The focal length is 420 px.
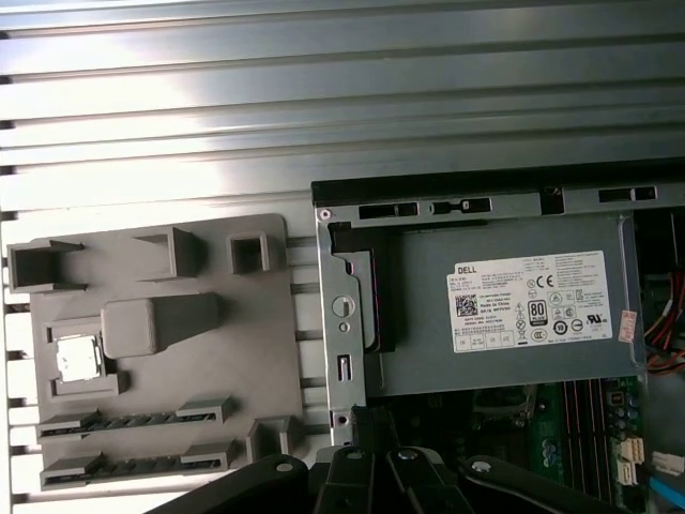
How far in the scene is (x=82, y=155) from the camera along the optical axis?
1.195 feet

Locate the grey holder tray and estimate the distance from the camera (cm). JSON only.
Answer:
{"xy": [215, 365], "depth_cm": 35.2}

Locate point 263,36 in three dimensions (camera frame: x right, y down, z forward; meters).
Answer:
(-0.069, -0.198, 0.368)

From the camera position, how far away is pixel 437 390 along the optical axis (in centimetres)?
20.1

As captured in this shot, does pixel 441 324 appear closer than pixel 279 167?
Yes

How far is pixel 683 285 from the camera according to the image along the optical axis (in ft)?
0.985

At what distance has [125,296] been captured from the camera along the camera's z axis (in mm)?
353

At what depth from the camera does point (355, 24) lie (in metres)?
0.369

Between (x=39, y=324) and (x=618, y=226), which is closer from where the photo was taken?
(x=618, y=226)

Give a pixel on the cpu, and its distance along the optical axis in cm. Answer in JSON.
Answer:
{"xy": [78, 357], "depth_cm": 34.0}

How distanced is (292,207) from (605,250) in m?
0.237

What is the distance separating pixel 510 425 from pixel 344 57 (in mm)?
339

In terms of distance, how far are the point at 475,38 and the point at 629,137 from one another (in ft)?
0.529

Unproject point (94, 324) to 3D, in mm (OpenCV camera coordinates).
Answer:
(-203, 51, 343)

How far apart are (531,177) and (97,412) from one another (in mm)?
367

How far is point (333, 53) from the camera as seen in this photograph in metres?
0.368

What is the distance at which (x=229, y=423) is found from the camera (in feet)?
1.150

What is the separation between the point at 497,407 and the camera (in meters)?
0.331
